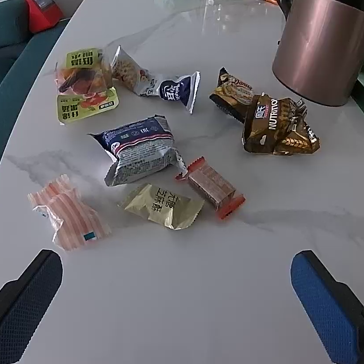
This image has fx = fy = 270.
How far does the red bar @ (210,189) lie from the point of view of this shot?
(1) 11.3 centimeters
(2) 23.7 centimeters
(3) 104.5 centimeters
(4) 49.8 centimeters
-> (2)
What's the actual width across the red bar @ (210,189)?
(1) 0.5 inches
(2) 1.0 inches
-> (2)
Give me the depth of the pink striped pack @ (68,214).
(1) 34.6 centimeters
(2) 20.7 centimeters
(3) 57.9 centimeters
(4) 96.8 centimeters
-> (2)
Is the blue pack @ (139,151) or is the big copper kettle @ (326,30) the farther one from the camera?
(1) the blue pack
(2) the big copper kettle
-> (2)
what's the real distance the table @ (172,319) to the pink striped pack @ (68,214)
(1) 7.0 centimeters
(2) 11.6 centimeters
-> (2)
